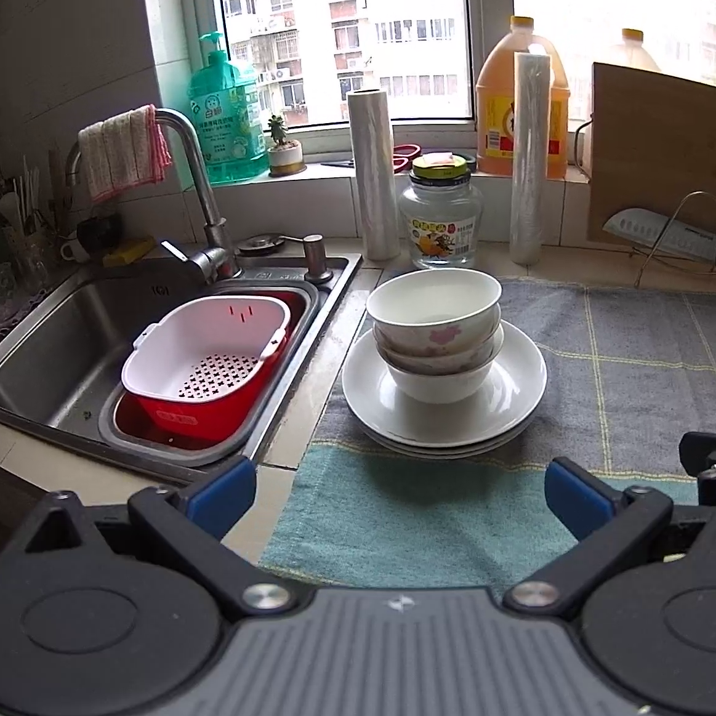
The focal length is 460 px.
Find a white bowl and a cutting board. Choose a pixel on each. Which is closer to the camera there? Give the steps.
White bowl: at (434, 301), depth: about 40.8 cm
Cutting board: at (667, 137), depth: about 49.2 cm
Comparison: 40.8 < 49.2
Answer: white bowl
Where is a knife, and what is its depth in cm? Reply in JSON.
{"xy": [636, 223], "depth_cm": 54.1}
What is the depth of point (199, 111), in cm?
66.7
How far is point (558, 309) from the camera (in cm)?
53.2
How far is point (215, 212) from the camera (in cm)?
62.1
